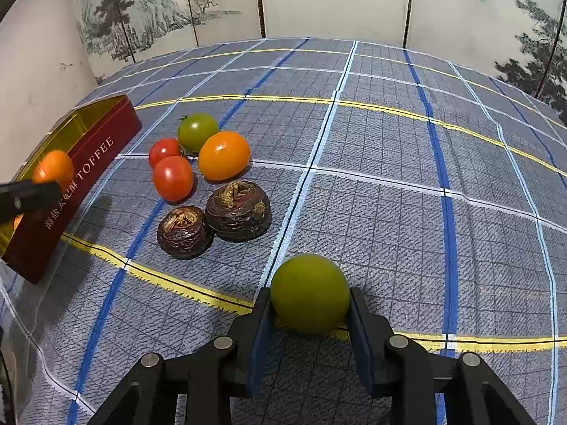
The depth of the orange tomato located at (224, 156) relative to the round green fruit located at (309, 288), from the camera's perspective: farther.
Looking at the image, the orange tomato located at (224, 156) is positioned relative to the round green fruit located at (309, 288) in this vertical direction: up.
